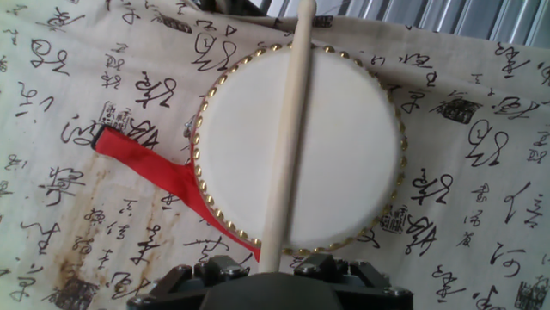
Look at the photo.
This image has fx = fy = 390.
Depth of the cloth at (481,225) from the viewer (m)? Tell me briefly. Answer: 0.409 m, roughly.
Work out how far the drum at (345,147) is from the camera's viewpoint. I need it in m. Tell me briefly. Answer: It's roughly 0.289 m from the lens.
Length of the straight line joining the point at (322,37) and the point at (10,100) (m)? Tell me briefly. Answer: My estimate is 0.321 m.
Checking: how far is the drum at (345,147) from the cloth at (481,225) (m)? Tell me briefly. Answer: I get 0.219 m.
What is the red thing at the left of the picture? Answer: A red fabric strap
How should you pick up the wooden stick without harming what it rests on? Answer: Grip it gently and lift straight up
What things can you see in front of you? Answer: A white drum with gold studs, a wooden stick, a red strap and a pale cloth printed with black calligraphy.
